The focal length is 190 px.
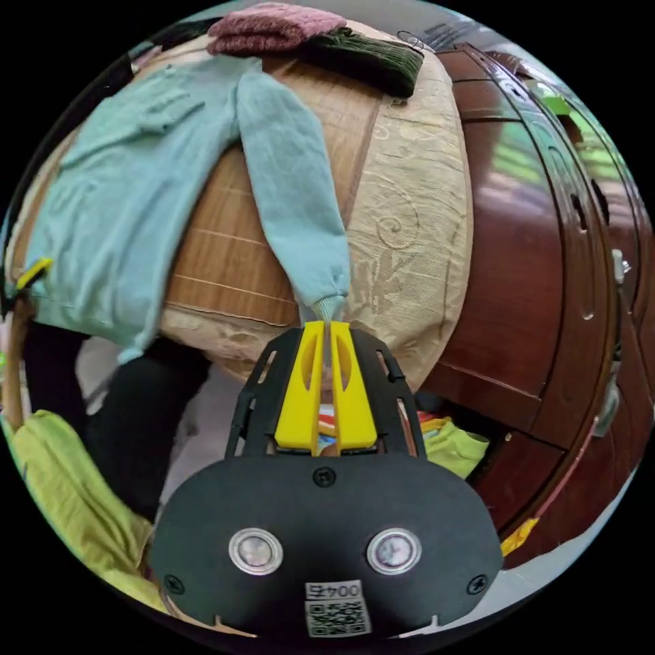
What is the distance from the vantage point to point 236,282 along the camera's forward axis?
23.7cm

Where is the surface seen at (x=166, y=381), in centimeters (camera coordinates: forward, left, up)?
(27.9, 30.5, -9.5)

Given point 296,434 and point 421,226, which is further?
point 421,226

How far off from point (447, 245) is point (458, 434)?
281 millimetres

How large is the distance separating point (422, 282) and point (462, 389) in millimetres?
175

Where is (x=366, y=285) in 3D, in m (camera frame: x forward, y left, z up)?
(0.274, -0.061, 0.068)

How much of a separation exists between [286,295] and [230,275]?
0.276 ft

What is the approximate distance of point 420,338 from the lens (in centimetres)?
26.5

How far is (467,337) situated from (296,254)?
0.901 feet

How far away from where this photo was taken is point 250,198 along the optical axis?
0.221m

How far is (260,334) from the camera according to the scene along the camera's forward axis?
263 millimetres

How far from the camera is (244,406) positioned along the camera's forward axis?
7.0 cm

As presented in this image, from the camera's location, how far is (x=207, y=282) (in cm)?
22.6

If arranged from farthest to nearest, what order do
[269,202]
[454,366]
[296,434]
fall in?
1. [454,366]
2. [269,202]
3. [296,434]

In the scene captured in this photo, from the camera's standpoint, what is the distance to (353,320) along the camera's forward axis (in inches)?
11.04

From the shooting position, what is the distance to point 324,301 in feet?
0.665

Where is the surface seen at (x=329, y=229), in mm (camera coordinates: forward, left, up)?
(230, -5, 134)

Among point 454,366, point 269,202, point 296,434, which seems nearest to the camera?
point 296,434

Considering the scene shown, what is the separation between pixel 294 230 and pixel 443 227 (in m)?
0.226

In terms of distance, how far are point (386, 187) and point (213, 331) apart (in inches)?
14.07

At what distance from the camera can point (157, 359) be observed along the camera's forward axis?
0.274 m

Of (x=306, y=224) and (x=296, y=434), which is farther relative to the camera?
(x=306, y=224)

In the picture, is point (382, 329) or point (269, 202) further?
point (382, 329)
